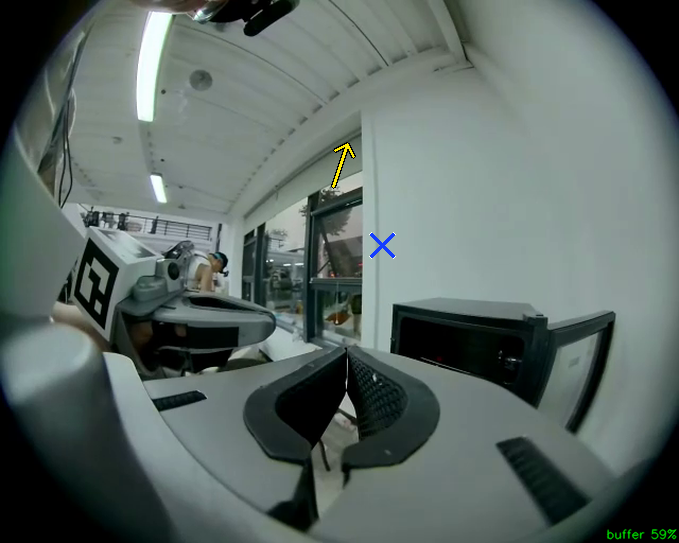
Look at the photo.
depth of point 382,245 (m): 0.84
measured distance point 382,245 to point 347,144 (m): 1.11
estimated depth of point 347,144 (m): 1.25
